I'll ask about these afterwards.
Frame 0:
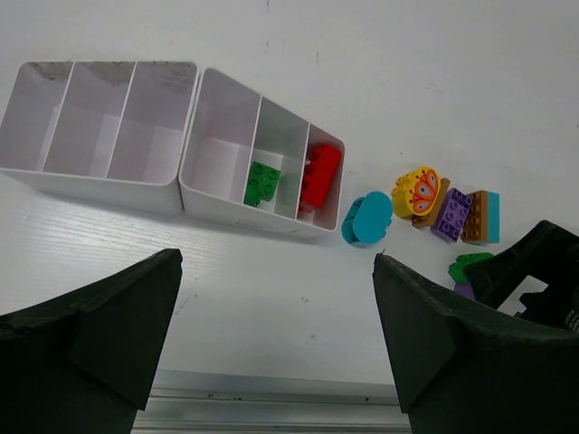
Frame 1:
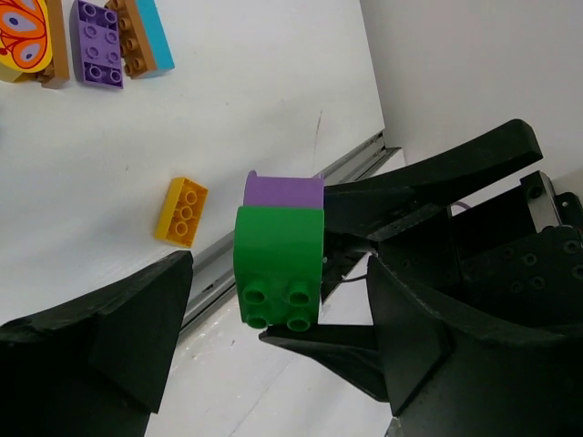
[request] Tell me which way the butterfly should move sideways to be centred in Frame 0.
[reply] Left.
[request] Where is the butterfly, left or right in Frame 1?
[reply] Left.
